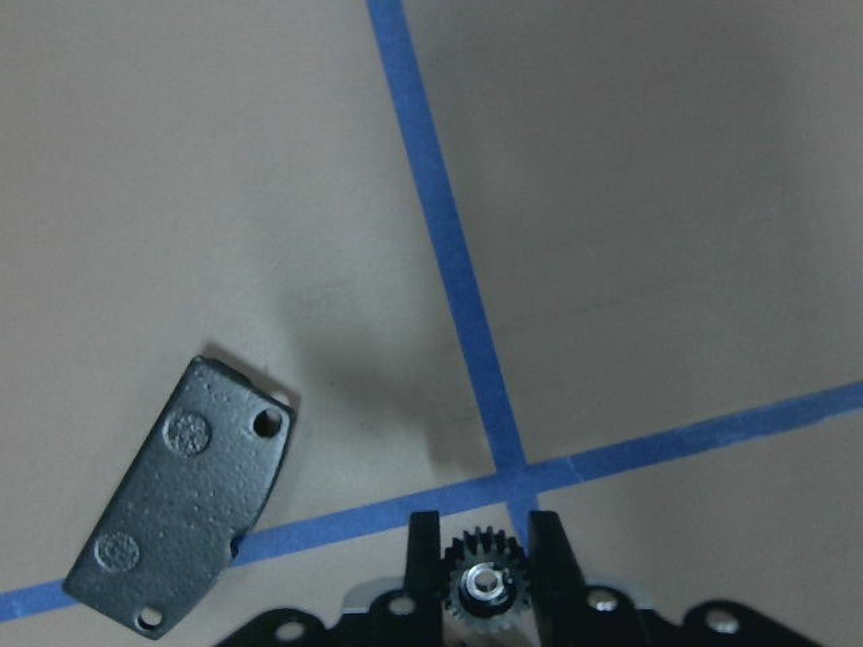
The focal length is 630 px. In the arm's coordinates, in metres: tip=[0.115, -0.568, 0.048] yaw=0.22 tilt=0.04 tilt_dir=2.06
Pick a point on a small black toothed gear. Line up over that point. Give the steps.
Small black toothed gear: at (487, 562)
Spot straight below the gripper: (483, 550)
Error right in the picture ≈ 0.000 m
Error up in the picture ≈ 0.002 m
Picture right, in the arm's axes = (cos(yaw), sin(yaw)) = (cos(0.22), sin(0.22)) = (0.976, 0.218)
Picture up, in the arm's axes = (-sin(yaw), cos(yaw)) = (-0.218, 0.976)
Move = error right × picture right + error up × picture up = 0.000 × (0.976, 0.218) + 0.002 × (-0.218, 0.976) = (0.000, 0.002) m
Goal = tip + move = (0.115, -0.568) + (0.000, 0.002) = (0.115, -0.566) m
Distance to move = √(0.000² + 0.002²) = 0.002 m
Lined up already (within 0.02 m)? 0.002 < 0.02, so yes
